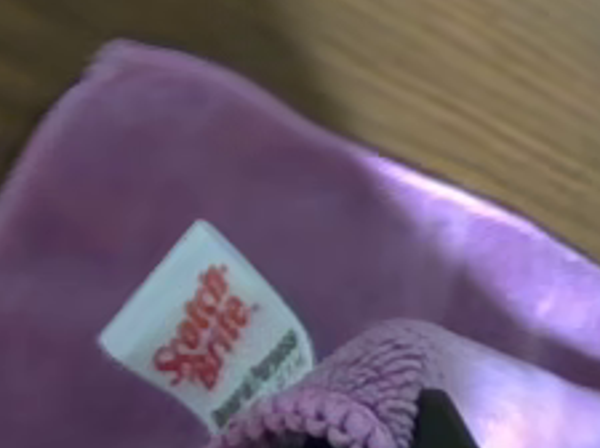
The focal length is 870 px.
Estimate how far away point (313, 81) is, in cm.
22.3
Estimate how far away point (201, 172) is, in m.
0.20
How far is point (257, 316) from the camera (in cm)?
20.6
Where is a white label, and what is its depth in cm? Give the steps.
Position in the image: (204, 334)
Endpoints: (168, 391), (264, 281)
Span in the image = √((264 - 168)² + (391 - 281)²) = 146 px
Physical span ≈ 3.3 cm
Depth = focal length · physical span / span in the image = 870 · 3.3 / 146 = 19.7 cm
